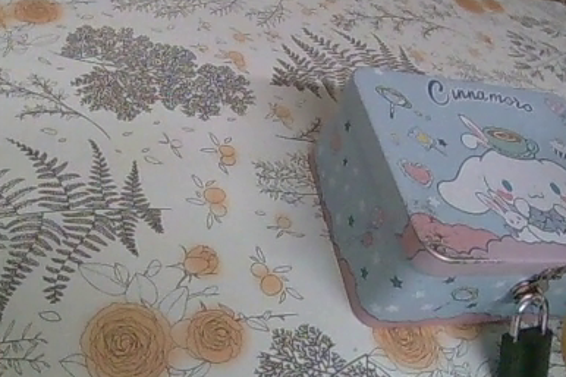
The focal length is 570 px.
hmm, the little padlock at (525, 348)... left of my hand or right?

For the little padlock at (525, 348), it's right.

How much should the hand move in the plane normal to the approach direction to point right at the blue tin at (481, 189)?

The gripper should go 10.9 centimeters right and 9.1 centimeters down.

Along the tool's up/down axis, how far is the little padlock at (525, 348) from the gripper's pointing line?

Should be 16.4 centimeters down.

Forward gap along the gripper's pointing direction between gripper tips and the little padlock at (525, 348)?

Estimated 14.3 centimeters.

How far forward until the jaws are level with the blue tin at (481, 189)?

Around 18.0 centimeters to go.

